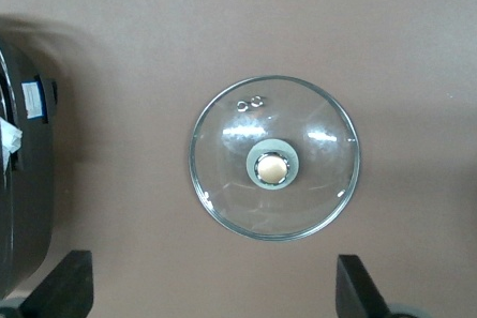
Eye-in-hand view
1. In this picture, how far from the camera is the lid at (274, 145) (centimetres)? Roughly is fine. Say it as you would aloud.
fifty-five centimetres
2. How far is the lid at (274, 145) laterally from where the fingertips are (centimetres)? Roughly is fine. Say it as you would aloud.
five centimetres right
